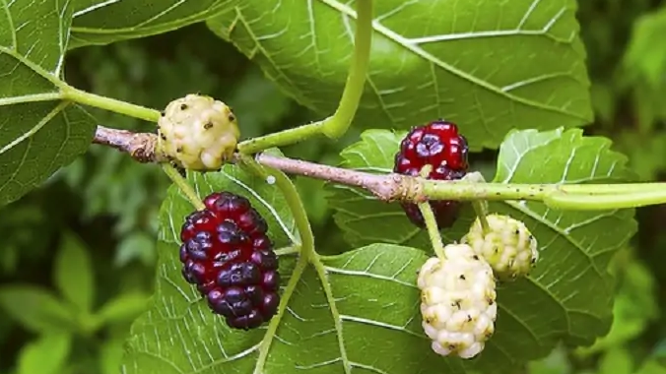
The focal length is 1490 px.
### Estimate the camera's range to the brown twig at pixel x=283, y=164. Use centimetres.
Approximately 24.8 centimetres

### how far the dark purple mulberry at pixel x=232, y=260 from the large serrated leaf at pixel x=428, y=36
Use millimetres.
Approximately 96 millimetres

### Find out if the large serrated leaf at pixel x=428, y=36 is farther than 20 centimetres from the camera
Yep

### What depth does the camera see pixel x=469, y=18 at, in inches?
Approximately 12.1 inches

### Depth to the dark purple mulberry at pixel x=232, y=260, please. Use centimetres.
Approximately 23.1 centimetres

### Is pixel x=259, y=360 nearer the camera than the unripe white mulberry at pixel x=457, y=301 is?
Nope

